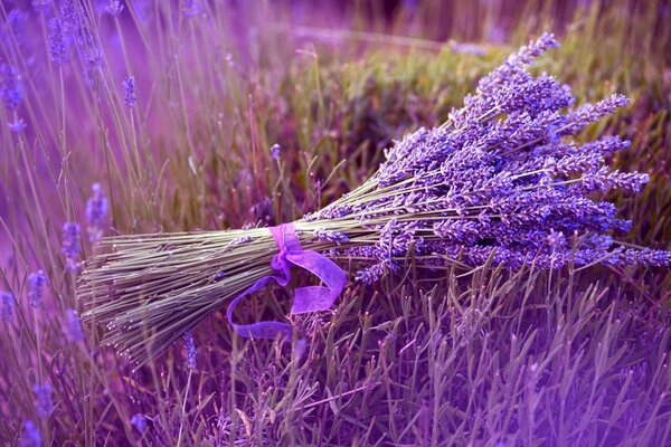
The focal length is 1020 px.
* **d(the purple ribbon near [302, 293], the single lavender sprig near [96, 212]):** 0.179 m
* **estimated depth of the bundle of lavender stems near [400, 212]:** 0.736 m
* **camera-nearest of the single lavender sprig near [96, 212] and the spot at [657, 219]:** the single lavender sprig near [96, 212]
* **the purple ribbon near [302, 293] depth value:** 0.729 m
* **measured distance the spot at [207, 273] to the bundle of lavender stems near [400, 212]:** 0.145 m
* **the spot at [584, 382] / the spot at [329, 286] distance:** 0.184 m
